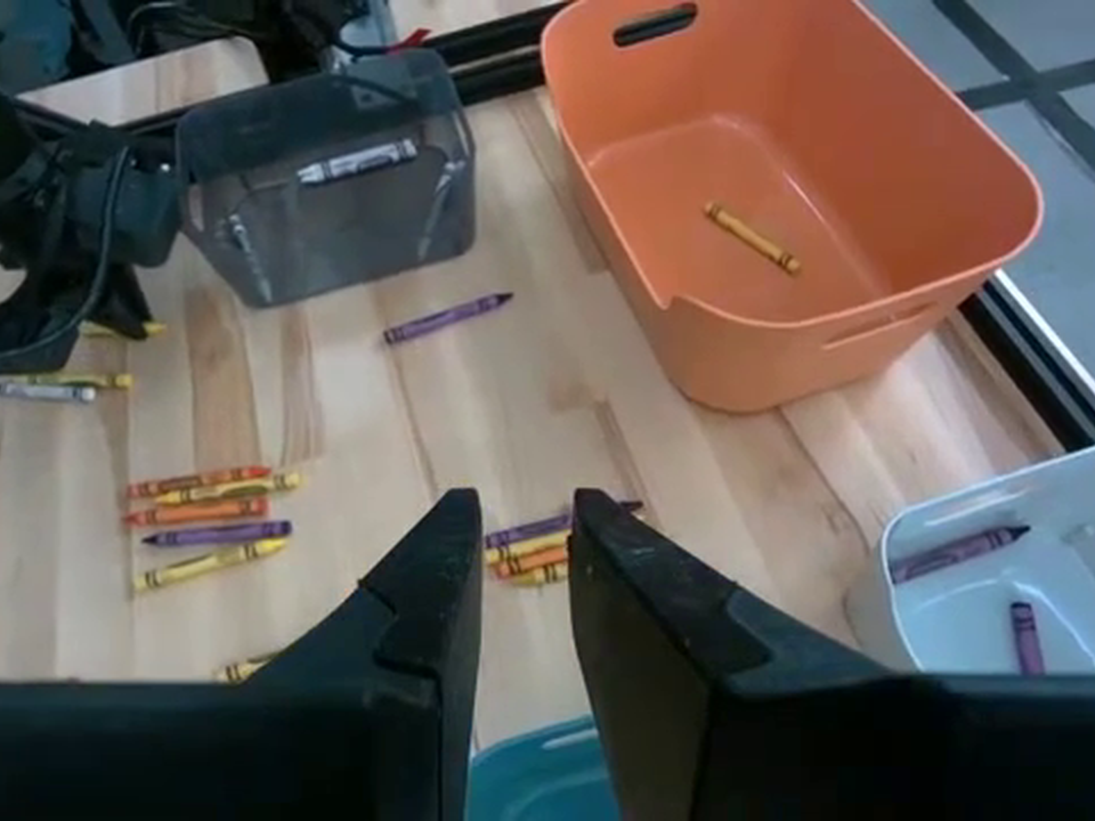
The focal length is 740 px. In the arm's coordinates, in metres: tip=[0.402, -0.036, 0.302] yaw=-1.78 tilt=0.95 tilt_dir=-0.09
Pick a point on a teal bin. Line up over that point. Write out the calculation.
Teal bin: pixel (534, 776)
Going straight down, the gripper lands at: (587, 784)
Gap right in the picture ≈ -0.024 m
Gap up in the picture ≈ 0.001 m
Picture right, in the arm's axes = (cos(yaw), sin(yaw)) = (cos(-1.78), sin(-1.78)) = (-0.208, -0.978)
Picture up, in the arm's axes = (-sin(yaw), cos(yaw)) = (0.978, -0.208)
Move = gap right * picture right + gap up * picture up = -0.024 * (-0.208, -0.978) + 0.001 * (0.978, -0.208) = (0.006, 0.023) m
New position = tip + move = (0.402, -0.036) + (0.006, 0.023) = (0.408, -0.013) m
Distance to move = sqrt(0.006^2 + 0.023^2) = 0.024 m
Lined up to begin with (within 0.02 m)? 0.024 >= 0.02, so no
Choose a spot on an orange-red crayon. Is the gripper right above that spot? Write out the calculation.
Orange-red crayon: pixel (231, 509)
Going straight down, the gripper lands at: (587, 784)
Gap right in the picture ≈ -0.202 m
Gap up in the picture ≈ 0.150 m
Picture right, in the arm's axes = (cos(yaw), sin(yaw)) = (cos(-1.78), sin(-1.78)) = (-0.208, -0.978)
Picture up, in the arm's axes = (-sin(yaw), cos(yaw)) = (0.978, -0.208)
Move = gap right * picture right + gap up * picture up = -0.202 * (-0.208, -0.978) + 0.150 * (0.978, -0.208) = (0.189, 0.166) m
New position = tip + move = (0.402, -0.036) + (0.189, 0.166) = (0.591, 0.130) m
Distance to move = sqrt(0.189^2 + 0.166^2) = 0.252 m
Lined up (within 0.02 m)? 0.252 >= 0.02, so no
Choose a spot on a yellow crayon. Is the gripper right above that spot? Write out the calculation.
Yellow crayon: pixel (286, 480)
Going straight down, the gripper lands at: (587, 784)
Gap right in the picture ≈ -0.170 m
Gap up in the picture ≈ 0.169 m
Picture right, in the arm's axes = (cos(yaw), sin(yaw)) = (cos(-1.78), sin(-1.78)) = (-0.208, -0.978)
Picture up, in the arm's axes = (-sin(yaw), cos(yaw)) = (0.978, -0.208)
Move = gap right * picture right + gap up * picture up = -0.170 * (-0.208, -0.978) + 0.169 * (0.978, -0.208) = (0.201, 0.131) m
New position = tip + move = (0.402, -0.036) + (0.201, 0.131) = (0.603, 0.095) m
Distance to move = sqrt(0.201^2 + 0.131^2) = 0.240 m
Lined up (within 0.02 m)? 0.240 >= 0.02, so no
